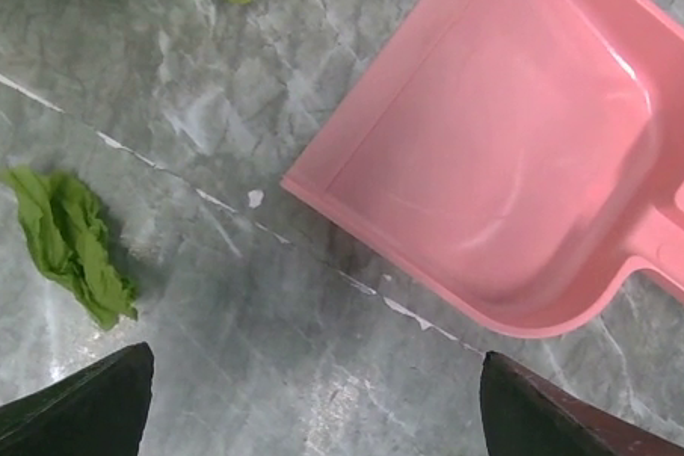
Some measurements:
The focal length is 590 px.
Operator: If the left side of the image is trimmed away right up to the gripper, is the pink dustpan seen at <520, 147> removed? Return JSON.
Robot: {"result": "no"}
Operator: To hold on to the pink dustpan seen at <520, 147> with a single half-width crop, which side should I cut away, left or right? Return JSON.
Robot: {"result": "left"}
